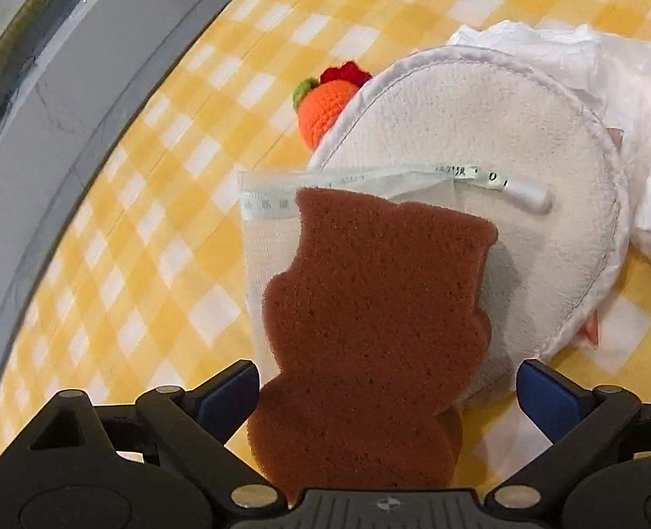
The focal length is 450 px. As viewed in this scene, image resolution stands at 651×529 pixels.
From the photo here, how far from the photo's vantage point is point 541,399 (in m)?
0.106

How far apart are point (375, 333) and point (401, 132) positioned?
8.3cm

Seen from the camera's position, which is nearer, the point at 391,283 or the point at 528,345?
the point at 391,283

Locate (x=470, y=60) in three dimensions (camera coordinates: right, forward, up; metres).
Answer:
(0.054, 0.154, 0.079)

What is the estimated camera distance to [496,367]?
15.4cm

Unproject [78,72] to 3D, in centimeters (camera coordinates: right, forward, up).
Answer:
(-82.1, 119.9, 60.6)

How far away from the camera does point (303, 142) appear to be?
0.855 feet

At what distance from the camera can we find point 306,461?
127 mm

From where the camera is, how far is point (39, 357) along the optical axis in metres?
0.364

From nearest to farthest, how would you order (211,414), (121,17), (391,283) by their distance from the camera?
(211,414)
(391,283)
(121,17)

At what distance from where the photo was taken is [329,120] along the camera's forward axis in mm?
219

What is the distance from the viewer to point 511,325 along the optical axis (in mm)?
151

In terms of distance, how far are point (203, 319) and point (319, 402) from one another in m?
0.151

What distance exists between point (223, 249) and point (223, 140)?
86 mm

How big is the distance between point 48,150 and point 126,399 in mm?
1370

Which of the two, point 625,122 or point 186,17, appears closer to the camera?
point 625,122

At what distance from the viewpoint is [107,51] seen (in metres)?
1.224

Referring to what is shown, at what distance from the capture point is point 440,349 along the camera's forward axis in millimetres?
119

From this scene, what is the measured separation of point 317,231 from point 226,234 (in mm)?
145

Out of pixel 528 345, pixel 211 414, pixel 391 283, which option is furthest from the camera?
pixel 528 345

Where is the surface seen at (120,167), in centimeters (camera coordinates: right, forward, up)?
(-18.9, 37.2, 8.6)

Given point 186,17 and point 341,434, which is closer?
point 341,434

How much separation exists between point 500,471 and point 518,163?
12.3cm
